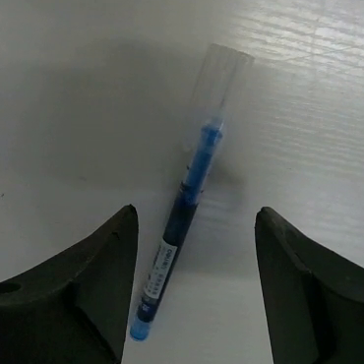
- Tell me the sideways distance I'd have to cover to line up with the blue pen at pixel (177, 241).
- 0.3 inches to the left.
